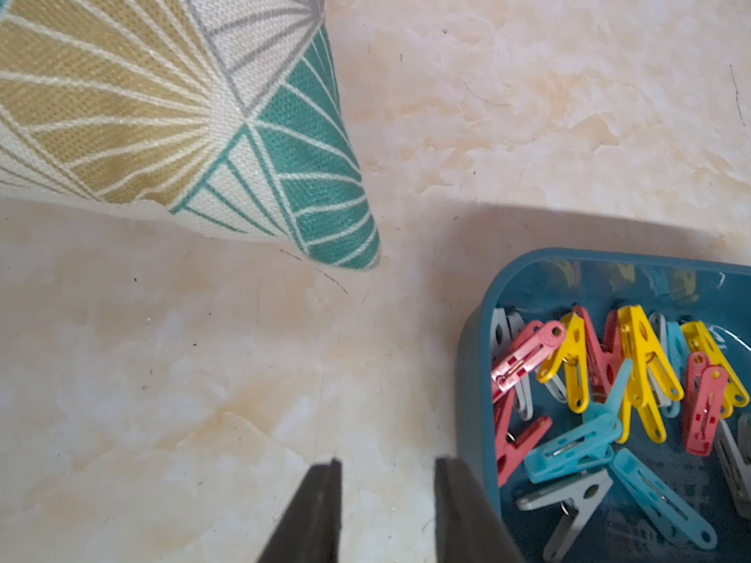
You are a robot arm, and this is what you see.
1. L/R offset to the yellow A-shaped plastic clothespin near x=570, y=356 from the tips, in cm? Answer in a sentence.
To line the gripper up with the yellow A-shaped plastic clothespin near x=570, y=356, it needs to move 11.0cm to the right.
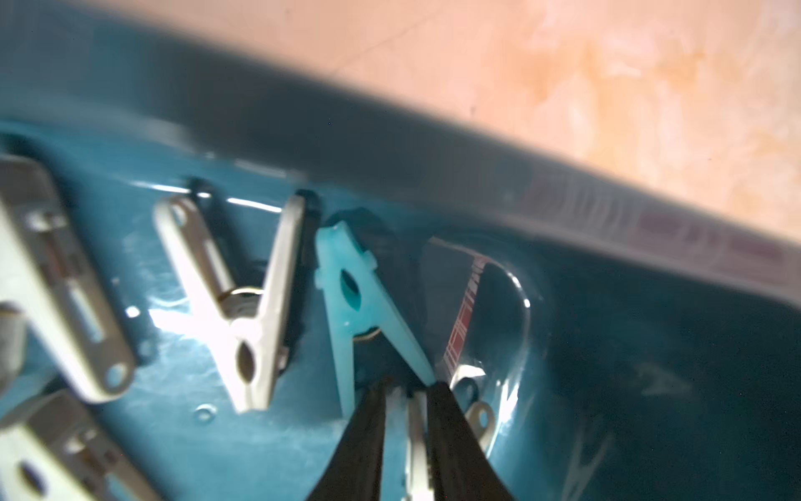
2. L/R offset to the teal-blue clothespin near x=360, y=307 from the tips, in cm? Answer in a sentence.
To line the gripper up with the teal-blue clothespin near x=360, y=307, it needs to move 1.2cm to the left.
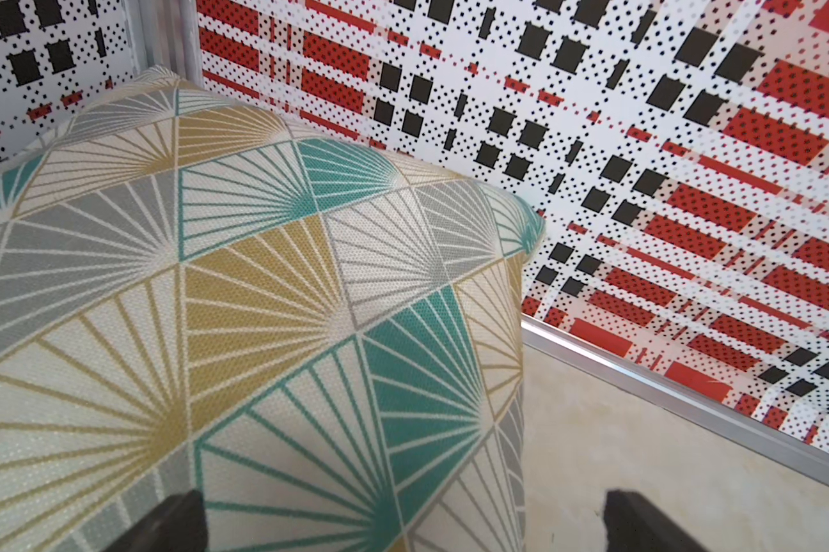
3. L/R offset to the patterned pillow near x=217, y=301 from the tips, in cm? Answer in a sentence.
To line the gripper up with the patterned pillow near x=217, y=301, it needs to move 7.7cm to the left.
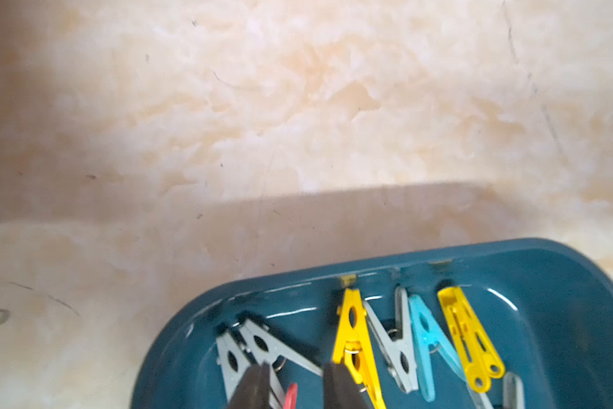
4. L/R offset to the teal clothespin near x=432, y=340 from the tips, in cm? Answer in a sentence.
To line the gripper up with the teal clothespin near x=432, y=340, it needs to move 8.5cm to the right.
